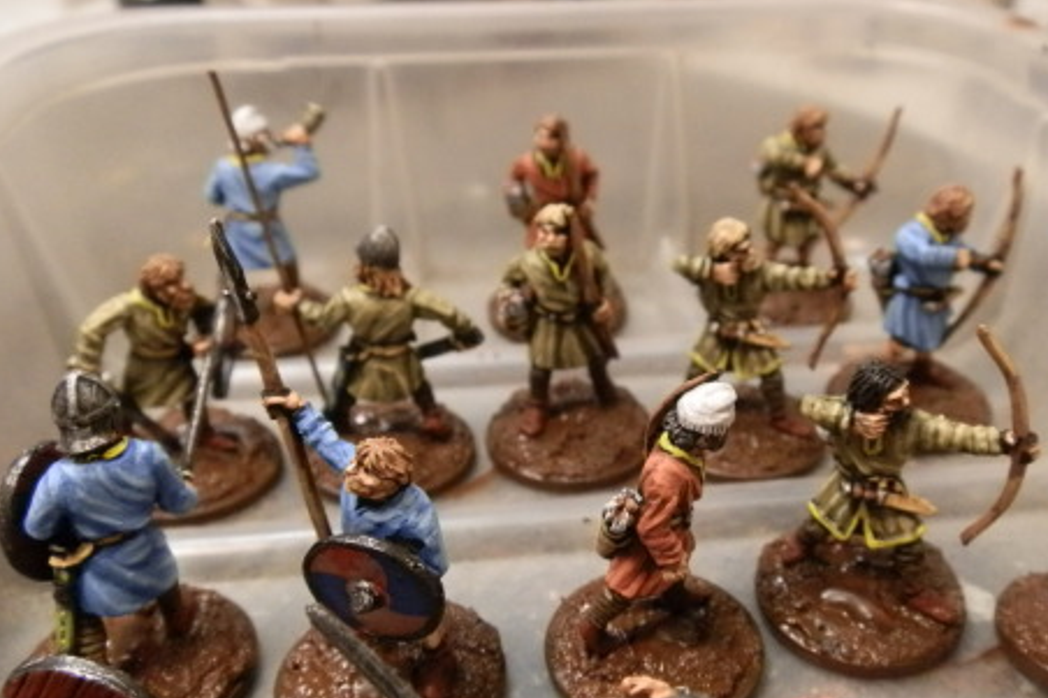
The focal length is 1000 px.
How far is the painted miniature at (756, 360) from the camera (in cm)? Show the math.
Edges: (739, 218), (767, 479)
True span: about 3.8 cm
Span in pixels = sqrt((767 - 739)^2 + (479 - 218)^2) = 262 px
Distance = focal length * true span / span in pixels = 1000 * 3.8 / 262 = 14.5 cm
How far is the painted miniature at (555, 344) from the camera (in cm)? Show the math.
Edges: (573, 206), (555, 490)
True span: about 4.0 cm
Span in pixels = sqrt((573 - 555)^2 + (490 - 206)^2) = 285 px
Distance = focal length * true span / span in pixels = 1000 * 4.0 / 285 = 14.0 cm
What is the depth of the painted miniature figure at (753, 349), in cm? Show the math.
Edges: (740, 219), (768, 479)
True span: about 3.8 cm
Span in pixels = sqrt((768 - 740)^2 + (479 - 219)^2) = 262 px
Distance = focal length * true span / span in pixels = 1000 * 3.8 / 262 = 14.5 cm
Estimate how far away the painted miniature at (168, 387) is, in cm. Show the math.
Edges: (112, 295), (246, 507)
True span: about 3.4 cm
Span in pixels = sqrt((246 - 112)^2 + (507 - 295)^2) = 251 px
Distance = focal length * true span / span in pixels = 1000 * 3.4 / 251 = 13.5 cm
